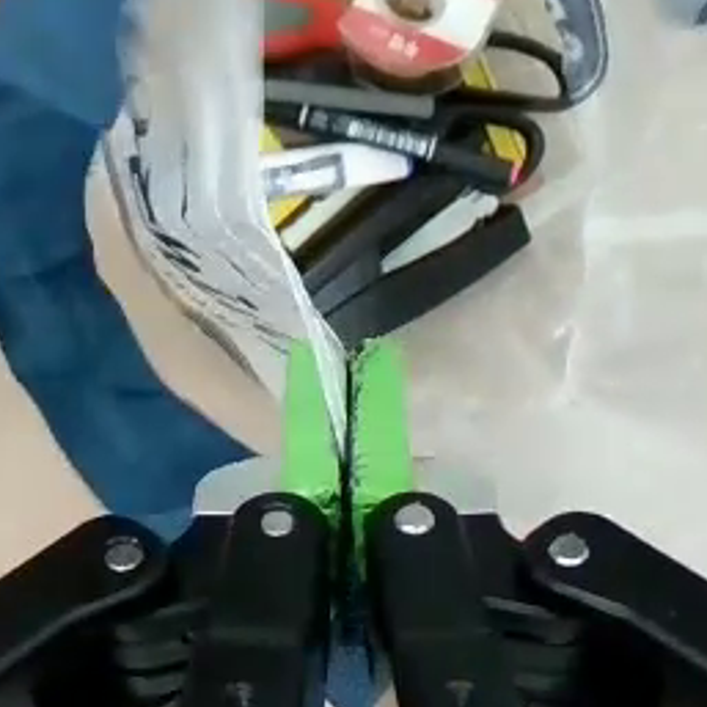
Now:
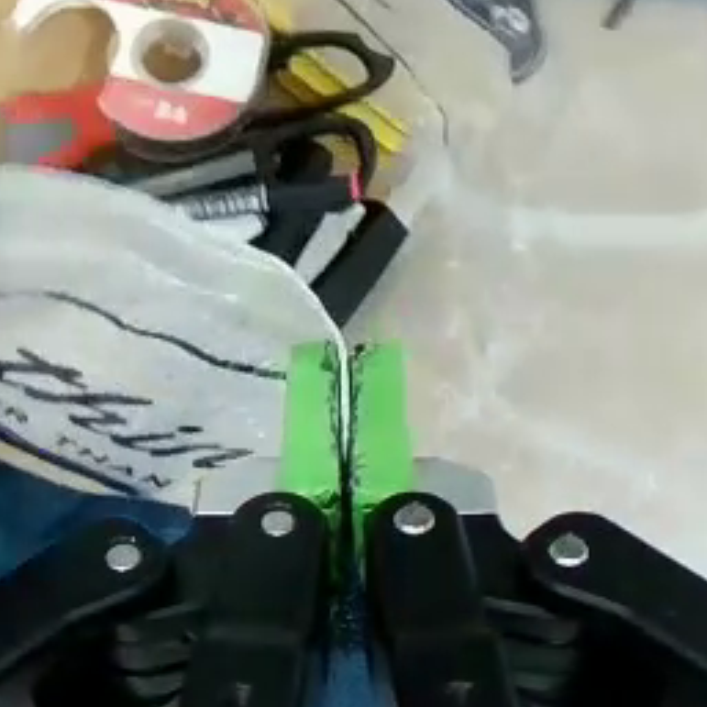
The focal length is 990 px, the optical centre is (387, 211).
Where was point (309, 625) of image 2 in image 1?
on the gripper
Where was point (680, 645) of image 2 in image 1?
on the gripper
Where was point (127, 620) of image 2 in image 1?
on the gripper
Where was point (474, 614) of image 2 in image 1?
on the gripper
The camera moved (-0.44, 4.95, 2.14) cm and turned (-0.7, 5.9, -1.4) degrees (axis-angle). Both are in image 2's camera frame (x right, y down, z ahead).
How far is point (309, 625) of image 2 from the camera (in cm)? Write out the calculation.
Same point in image 1: it moves with the camera, so can't triangulate
Depth by eye ≈ 9.3 cm
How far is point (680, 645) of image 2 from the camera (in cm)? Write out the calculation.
Same point in image 1: it moves with the camera, so can't triangulate
Depth by eye ≈ 9.5 cm
